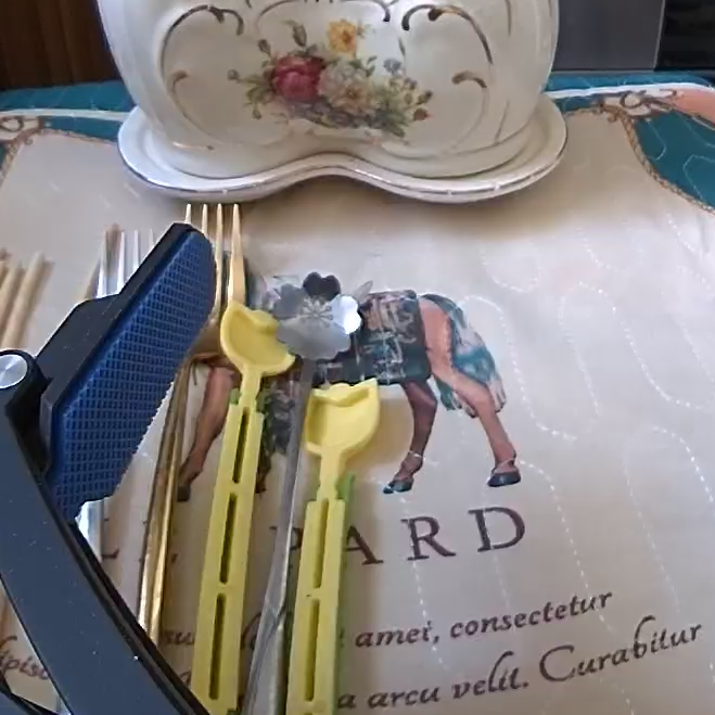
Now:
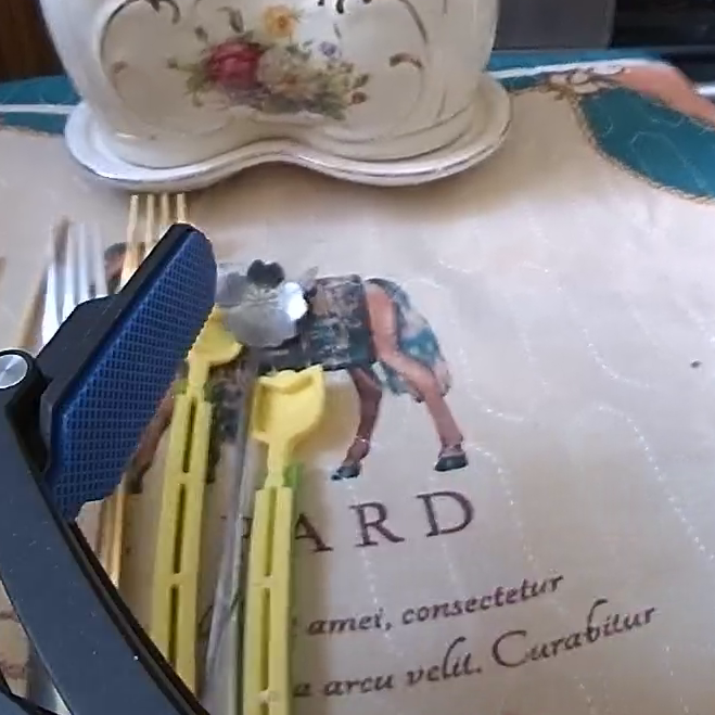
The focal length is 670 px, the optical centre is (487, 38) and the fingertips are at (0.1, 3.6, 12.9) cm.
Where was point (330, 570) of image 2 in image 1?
[380, 583]
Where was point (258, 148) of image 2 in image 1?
[316, 161]
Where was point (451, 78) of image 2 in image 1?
[512, 98]
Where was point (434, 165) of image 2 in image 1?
[491, 183]
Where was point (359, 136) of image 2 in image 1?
[418, 152]
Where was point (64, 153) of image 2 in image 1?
[116, 159]
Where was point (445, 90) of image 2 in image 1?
[505, 110]
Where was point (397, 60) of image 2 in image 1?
[461, 78]
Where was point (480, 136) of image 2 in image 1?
[536, 156]
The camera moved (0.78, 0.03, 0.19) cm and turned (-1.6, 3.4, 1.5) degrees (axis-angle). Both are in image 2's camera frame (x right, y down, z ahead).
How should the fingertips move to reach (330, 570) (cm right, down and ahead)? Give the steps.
Match in image 1: (380, 583)
Lens distortion: too large to triangulate
Depth ~ 11.5 cm
Right of the camera ~ -3.6 cm
Down from the camera ~ 12.3 cm
Offset = (right, down, depth) - fingertips = (-3.6, 12.3, 11.5) - (0.1, 3.6, 12.9) = (-3.7, 8.7, -1.4) cm
Between the fingers? no
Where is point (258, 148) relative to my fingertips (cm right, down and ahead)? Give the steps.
Match in image 1: (316, 161)
Lens distortion: too large to triangulate
Depth ~ 24.1 cm
Right of the camera ~ -8.7 cm
Down from the camera ~ 4.2 cm
Offset = (right, down, depth) - fingertips = (-8.7, 4.2, 24.1) - (0.1, 3.6, 12.9) = (-8.8, 0.6, 11.2) cm
Between the fingers? no
